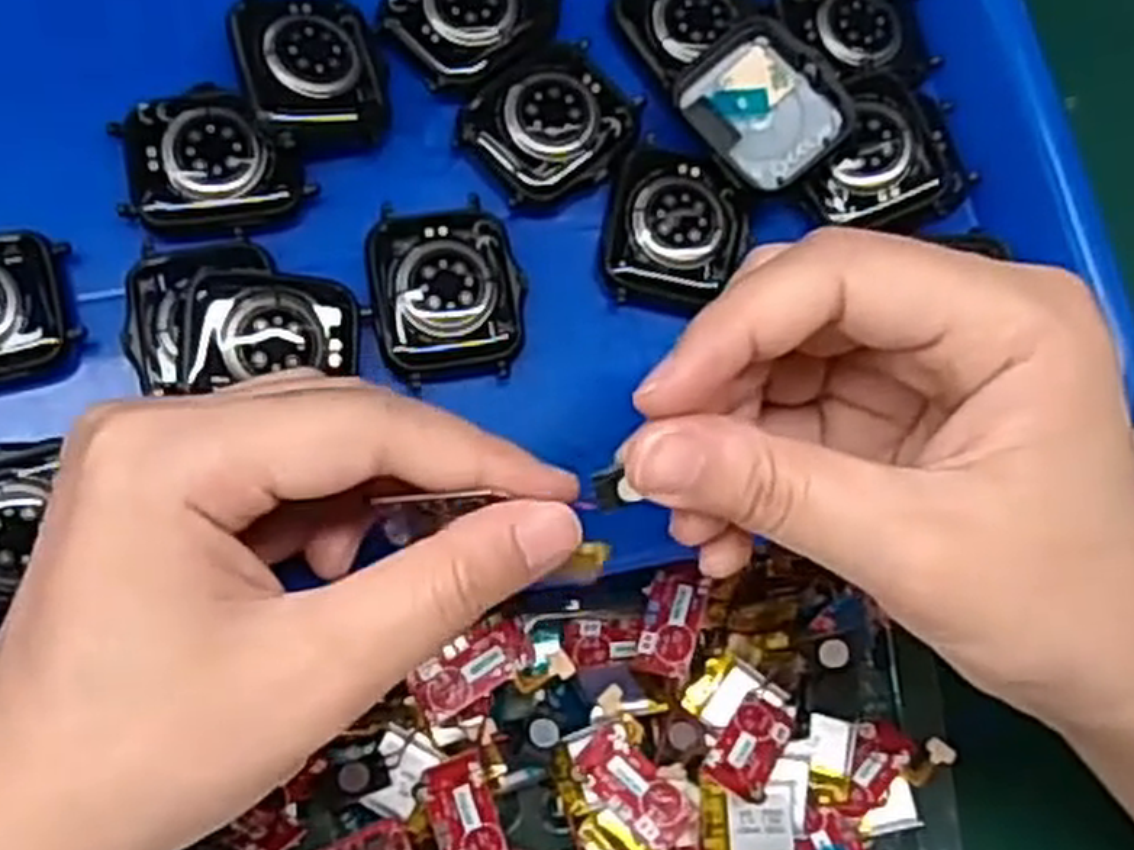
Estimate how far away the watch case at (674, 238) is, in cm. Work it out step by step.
Endpoints: (674, 150), (675, 311)
Actual span: about 4.2 cm
Apparent span = sqrt((675 - 674)^2 + (311 - 150)^2) = 161 px
Focal length: about 1160 px
Distance from the camera = focal length * actual span / apparent span = 1160 * 4.2 / 161 = 30.3 cm
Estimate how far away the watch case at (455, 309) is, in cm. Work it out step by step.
Endpoints: (445, 211), (445, 380)
Actual span: about 4.2 cm
Apparent span = 380 - 211 = 169 px
Distance from the camera = focal length * actual span / apparent span = 1160 * 4.2 / 169 = 28.8 cm
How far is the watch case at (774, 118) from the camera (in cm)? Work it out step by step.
Endpoints: (712, 48), (815, 169)
Actual span: about 4.2 cm
Apparent span = sqrt((815 - 712)^2 + (169 - 48)^2) = 159 px
Distance from the camera = focal length * actual span / apparent span = 1160 * 4.2 / 159 = 30.6 cm
